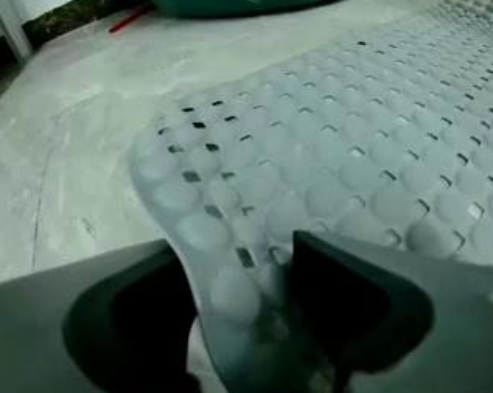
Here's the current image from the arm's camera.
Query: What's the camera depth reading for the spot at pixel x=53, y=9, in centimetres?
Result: From the viewpoint of this photo, the spot at pixel x=53, y=9 is 51.6cm away.
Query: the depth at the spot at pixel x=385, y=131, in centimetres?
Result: The depth at the spot at pixel x=385, y=131 is 13.9cm.
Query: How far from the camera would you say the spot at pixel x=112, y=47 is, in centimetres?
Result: The spot at pixel x=112, y=47 sits 36.2cm from the camera.
